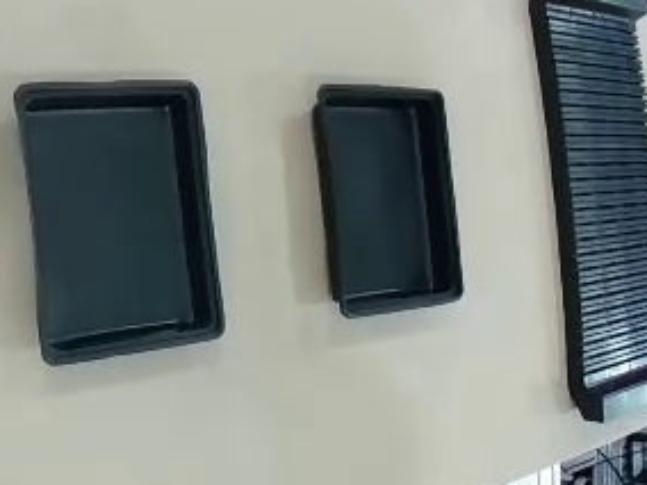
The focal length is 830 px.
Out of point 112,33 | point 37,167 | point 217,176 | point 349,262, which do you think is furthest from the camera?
point 349,262

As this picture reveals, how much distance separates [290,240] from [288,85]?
0.13 meters

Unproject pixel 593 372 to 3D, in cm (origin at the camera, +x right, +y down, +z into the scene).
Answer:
(29.8, 13.5, 85.8)

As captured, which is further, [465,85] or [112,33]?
[465,85]

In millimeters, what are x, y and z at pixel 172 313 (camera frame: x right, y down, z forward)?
(-112, 52, 601)

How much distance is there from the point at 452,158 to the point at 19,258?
416mm

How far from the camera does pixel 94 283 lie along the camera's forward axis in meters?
0.57

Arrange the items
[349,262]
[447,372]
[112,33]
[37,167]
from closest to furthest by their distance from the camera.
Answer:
1. [37,167]
2. [112,33]
3. [349,262]
4. [447,372]

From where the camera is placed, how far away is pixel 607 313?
87.6 cm

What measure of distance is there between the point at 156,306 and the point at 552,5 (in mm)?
545

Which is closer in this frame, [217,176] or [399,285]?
[217,176]

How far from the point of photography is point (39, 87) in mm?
522

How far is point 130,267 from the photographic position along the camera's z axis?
58.4cm

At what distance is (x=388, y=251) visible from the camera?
0.72 metres

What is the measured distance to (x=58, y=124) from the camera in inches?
21.95

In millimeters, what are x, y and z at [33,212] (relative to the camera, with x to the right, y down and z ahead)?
(-189, -22, 514)

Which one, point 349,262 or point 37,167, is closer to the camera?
point 37,167

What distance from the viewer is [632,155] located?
91.6cm

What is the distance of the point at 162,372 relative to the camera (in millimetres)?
596

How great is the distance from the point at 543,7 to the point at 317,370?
0.47 metres

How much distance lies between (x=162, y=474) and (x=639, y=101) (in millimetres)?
698

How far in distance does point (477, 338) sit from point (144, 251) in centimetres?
35.0

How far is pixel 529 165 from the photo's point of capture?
0.84 meters
